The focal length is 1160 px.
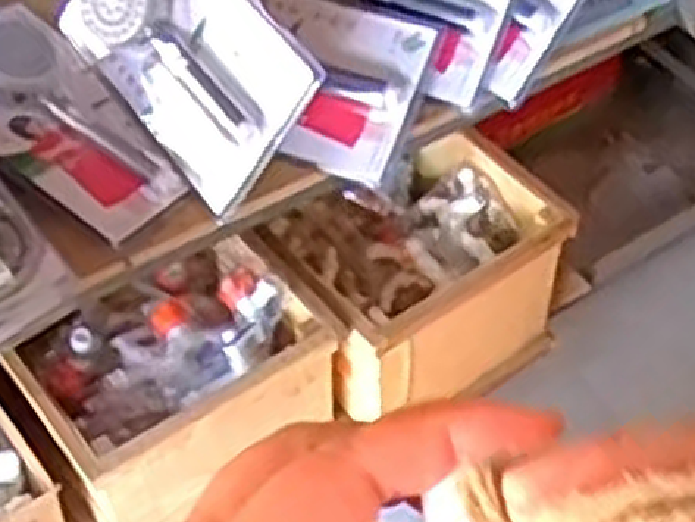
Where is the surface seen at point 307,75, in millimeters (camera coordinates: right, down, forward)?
(-34, -161, 1026)

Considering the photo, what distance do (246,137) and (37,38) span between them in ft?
0.829

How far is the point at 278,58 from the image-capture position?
1.037m

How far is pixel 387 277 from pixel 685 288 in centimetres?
57.0

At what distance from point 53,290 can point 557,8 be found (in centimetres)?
56.5

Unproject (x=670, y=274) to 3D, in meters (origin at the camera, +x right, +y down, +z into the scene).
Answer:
(0.487, 0.020, 1.745)

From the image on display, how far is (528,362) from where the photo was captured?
152.6 centimetres

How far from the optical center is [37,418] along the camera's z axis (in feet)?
4.028

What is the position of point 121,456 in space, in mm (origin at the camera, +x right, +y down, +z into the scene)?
(-224, 193, 1148)

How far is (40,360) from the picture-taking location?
125.3 cm

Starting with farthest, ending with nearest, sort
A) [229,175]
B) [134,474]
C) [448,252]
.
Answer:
[448,252], [134,474], [229,175]

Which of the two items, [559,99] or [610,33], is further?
[559,99]

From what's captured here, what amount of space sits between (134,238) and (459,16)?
0.387m

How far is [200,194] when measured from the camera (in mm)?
1070

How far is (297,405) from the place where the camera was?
1286 millimetres

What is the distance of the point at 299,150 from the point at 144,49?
6.73 inches

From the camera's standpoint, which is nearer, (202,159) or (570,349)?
(202,159)

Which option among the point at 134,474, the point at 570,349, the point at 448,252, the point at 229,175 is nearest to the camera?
the point at 229,175

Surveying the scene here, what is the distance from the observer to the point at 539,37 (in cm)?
117.3

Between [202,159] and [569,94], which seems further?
[569,94]

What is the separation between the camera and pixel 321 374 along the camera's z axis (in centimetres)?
129.9

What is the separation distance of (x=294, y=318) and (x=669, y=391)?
662 millimetres

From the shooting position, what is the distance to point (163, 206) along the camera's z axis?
3.483ft
